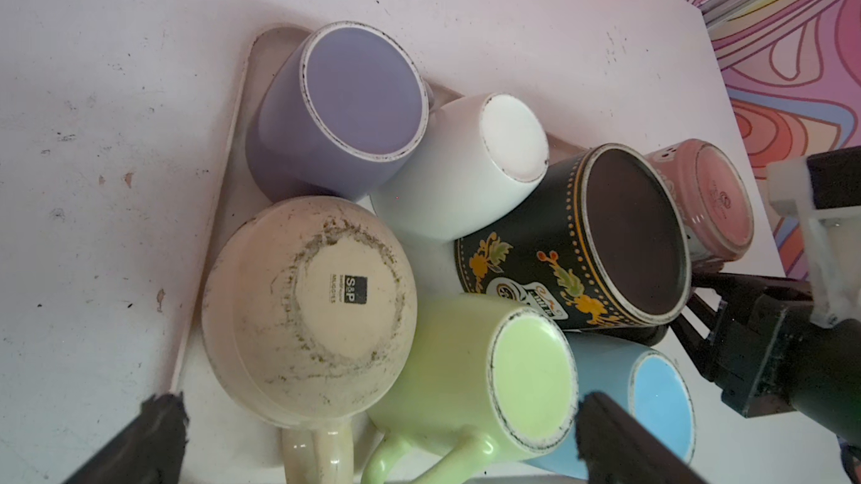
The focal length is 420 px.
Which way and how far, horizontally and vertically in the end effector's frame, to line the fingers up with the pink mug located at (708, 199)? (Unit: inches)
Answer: right: 9in, down: 2in
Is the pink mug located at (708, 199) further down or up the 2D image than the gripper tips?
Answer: up
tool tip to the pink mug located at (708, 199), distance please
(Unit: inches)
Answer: 12in
